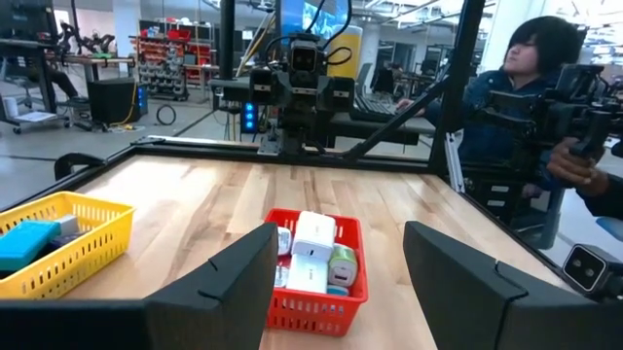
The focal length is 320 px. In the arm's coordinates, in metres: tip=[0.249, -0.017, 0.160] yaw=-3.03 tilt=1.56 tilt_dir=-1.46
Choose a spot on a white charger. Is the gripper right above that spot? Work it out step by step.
White charger: at (314, 236)
Spot straight below the gripper: below the image
Gap right in the image ≈ -0.002 m
Gap up in the image ≈ 0.165 m
Image right, in the arm's axes = (cos(yaw), sin(yaw)) = (cos(-3.03), sin(-3.03)) = (-0.994, -0.111)
Image up, in the arm's axes = (-sin(yaw), cos(yaw)) = (0.111, -0.994)
Move = gap right * image right + gap up * image up = -0.002 * (-0.994, -0.111) + 0.165 * (0.111, -0.994) = (0.020, -0.164) m
Target = tip + move = (0.249, -0.017) + (0.020, -0.164) = (0.269, -0.181) m
Length of the move = sqrt(0.020^2 + (-0.164)^2) = 0.165 m
Lined up (within 0.02 m)? 0.165 >= 0.02, so no
